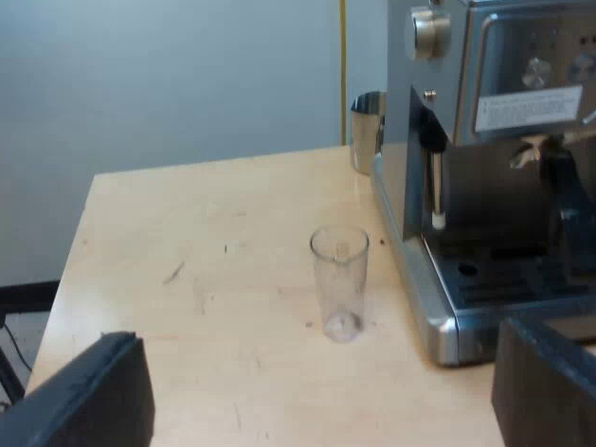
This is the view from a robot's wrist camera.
> Tell which is farther away: the surface at (511,374) or the surface at (141,184).
The surface at (141,184) is the farther one.
> What's the z-distance of the surface at (34,181) from the camera?
The depth is 146 cm.
> Please compute the straight-line distance between the surface at (460,74) and the surface at (511,374).
Close to 30 cm.
> How far would I have to move to get from the surface at (341,352) to the surface at (141,184) in a straight line?
40 cm
> What's the distance to the surface at (277,188) from the camera position?
Approximately 77 cm.
> What distance is the surface at (341,352) from the camera at?
It's 54 cm away.
